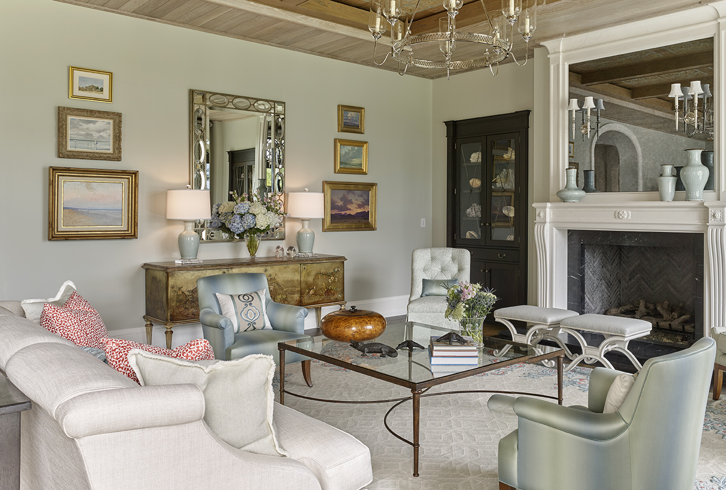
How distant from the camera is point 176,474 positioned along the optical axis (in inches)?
61.9

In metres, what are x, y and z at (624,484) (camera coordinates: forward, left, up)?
(1.97, -0.86, -0.79)

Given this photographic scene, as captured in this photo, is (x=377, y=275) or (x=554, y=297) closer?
(x=554, y=297)

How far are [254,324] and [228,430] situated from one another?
2.42m

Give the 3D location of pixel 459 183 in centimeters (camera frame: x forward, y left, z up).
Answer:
(704, -114, 73)

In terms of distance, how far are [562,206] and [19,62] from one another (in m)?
4.64

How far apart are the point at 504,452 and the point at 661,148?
363 centimetres

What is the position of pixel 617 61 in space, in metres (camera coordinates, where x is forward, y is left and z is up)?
(5.21, -2.22, 1.60)

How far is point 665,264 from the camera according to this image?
201 inches

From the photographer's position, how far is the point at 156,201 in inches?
204

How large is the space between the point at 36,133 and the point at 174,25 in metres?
1.51

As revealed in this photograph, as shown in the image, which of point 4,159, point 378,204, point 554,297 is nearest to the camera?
point 4,159

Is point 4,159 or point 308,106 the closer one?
point 4,159

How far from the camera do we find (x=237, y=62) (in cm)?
565

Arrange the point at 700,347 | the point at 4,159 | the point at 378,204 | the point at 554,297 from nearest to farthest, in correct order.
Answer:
the point at 700,347, the point at 4,159, the point at 554,297, the point at 378,204

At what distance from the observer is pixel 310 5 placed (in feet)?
16.8

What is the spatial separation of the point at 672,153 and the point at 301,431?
4.15 metres

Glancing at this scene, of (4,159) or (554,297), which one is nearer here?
(4,159)

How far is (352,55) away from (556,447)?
5.06m

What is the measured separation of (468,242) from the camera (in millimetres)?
6918

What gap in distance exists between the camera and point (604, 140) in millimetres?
5309

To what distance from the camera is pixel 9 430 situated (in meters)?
1.64

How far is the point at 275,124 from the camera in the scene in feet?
19.4
